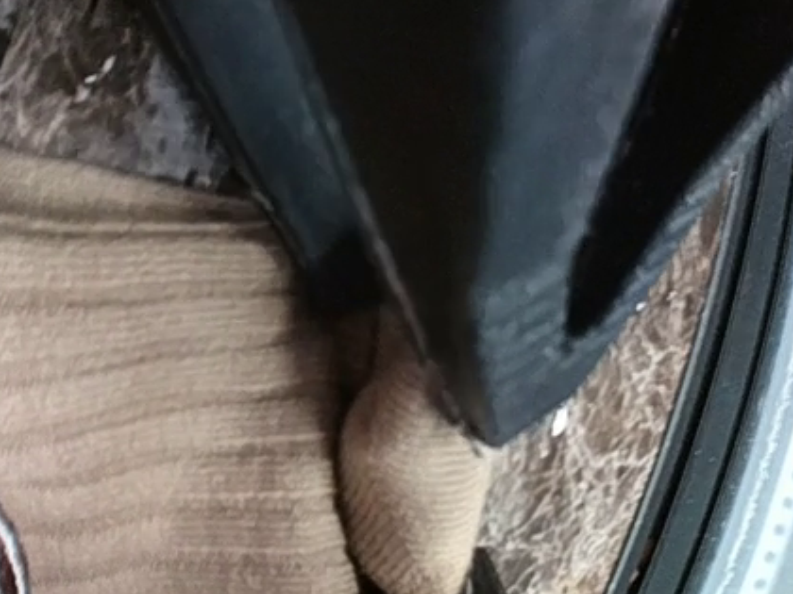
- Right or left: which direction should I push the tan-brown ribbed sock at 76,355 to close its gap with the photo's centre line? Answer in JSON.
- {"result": "right"}
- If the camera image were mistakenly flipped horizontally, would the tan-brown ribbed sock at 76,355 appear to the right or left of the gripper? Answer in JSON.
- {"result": "right"}
